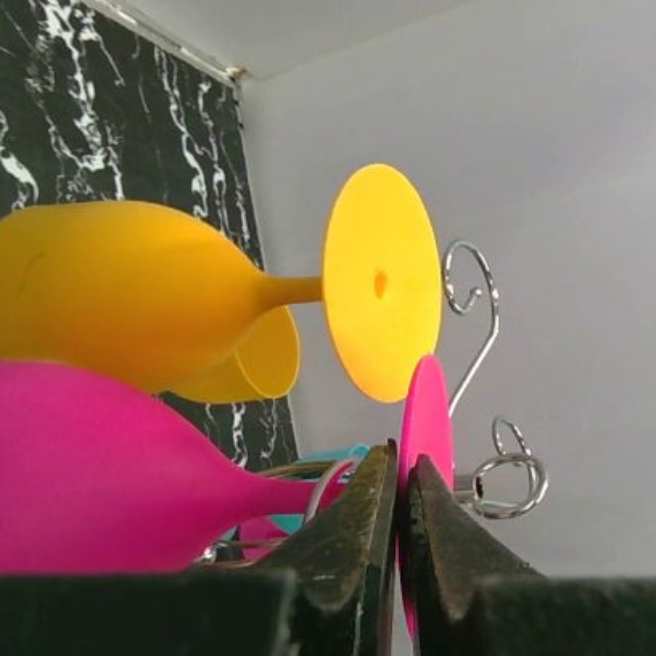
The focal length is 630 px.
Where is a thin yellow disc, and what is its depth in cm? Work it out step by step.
Position in the image: (380, 261)
Edges: (381, 164), (381, 401)
Span in the image = 401 - 164 = 237 px
Real span ≈ 7.3 cm
Distance from the camera = focal length × real span / span in the image = 630 × 7.3 / 237 = 19.4 cm
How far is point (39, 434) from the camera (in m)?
0.16
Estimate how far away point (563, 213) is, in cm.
68.1
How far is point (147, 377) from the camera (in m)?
0.23
